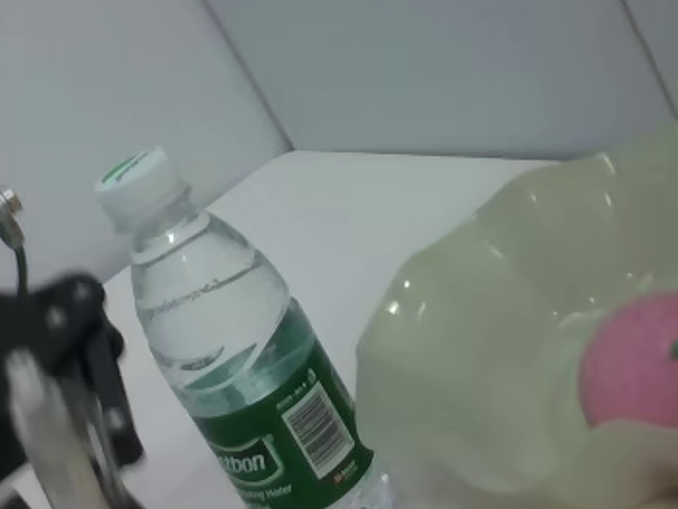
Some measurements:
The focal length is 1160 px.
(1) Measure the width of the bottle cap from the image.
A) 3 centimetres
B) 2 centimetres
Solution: A)
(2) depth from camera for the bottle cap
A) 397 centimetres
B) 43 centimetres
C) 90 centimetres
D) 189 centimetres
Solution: B)
